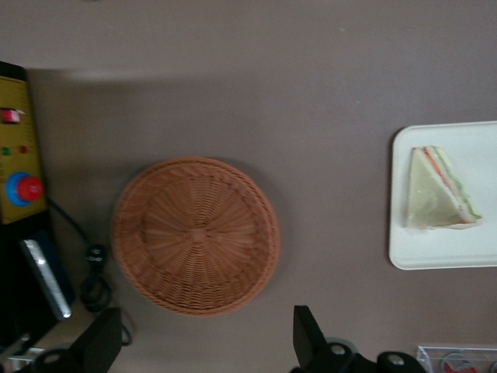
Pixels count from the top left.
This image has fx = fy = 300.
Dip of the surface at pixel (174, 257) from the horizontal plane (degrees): 2
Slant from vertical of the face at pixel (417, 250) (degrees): 89
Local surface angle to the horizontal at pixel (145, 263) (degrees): 49
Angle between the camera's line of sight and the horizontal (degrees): 79
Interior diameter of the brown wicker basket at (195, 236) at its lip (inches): 10.8
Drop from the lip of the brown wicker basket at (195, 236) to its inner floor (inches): 1.7
